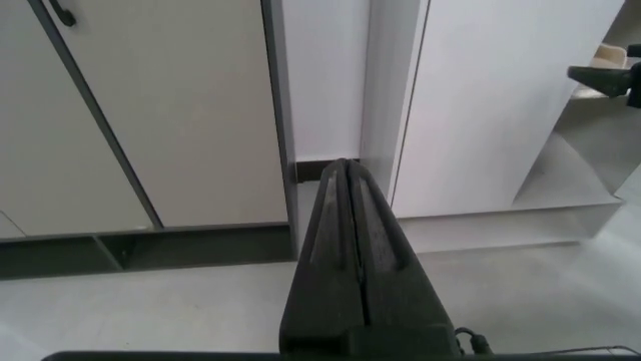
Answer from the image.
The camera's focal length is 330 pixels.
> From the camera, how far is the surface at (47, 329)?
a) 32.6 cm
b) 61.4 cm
b
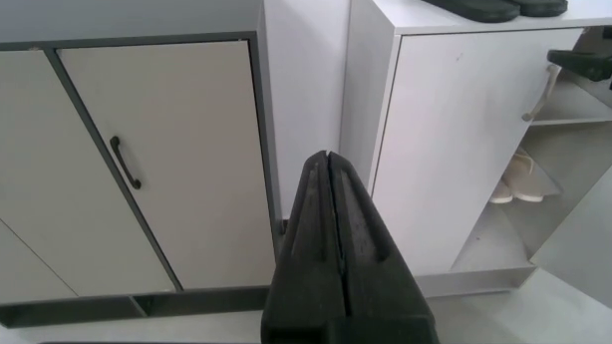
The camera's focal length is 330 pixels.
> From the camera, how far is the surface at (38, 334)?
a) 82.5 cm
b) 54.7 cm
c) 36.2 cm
a
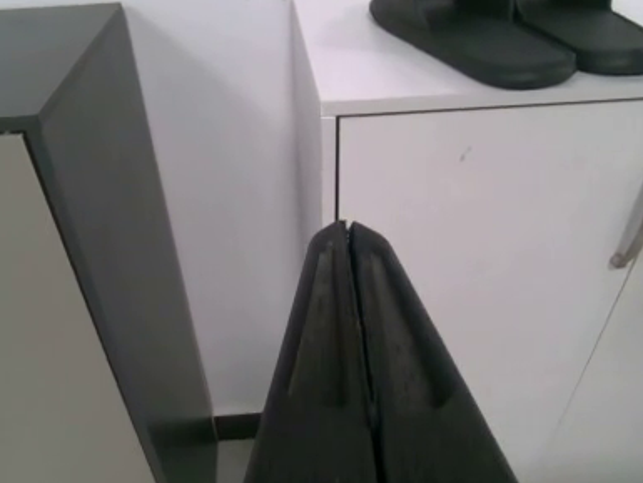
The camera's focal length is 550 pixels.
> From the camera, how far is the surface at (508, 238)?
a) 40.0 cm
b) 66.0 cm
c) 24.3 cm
a
